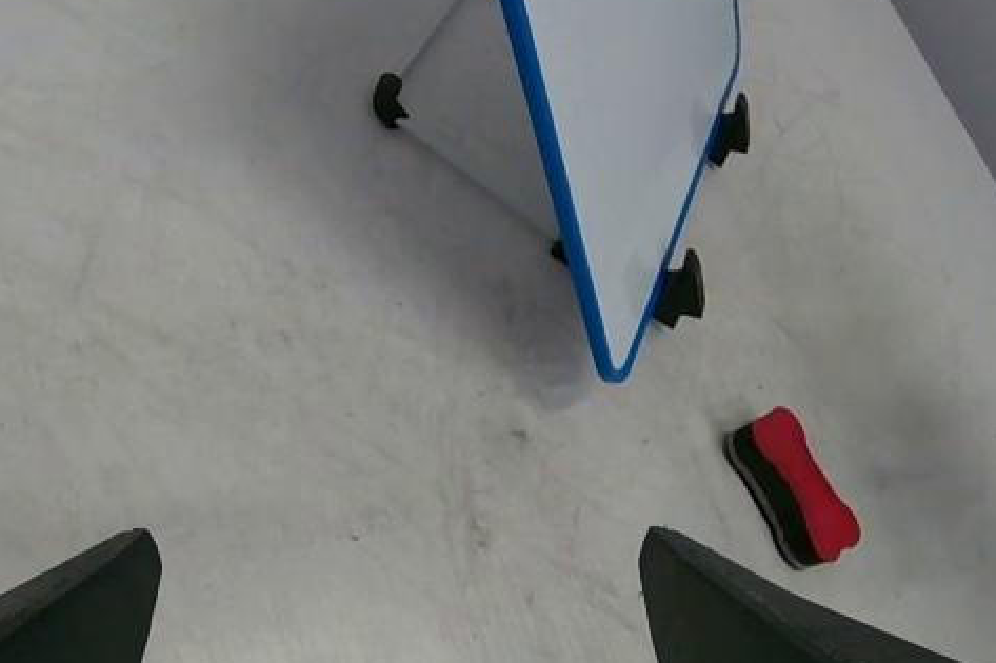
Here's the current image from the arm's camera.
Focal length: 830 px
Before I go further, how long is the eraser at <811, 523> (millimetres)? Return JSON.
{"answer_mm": 70}
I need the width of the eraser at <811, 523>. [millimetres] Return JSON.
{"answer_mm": 33}
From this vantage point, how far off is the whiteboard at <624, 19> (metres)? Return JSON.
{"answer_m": 0.311}
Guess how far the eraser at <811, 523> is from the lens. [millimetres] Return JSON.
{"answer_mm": 367}
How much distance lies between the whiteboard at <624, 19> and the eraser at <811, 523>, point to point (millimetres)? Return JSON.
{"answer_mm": 226}
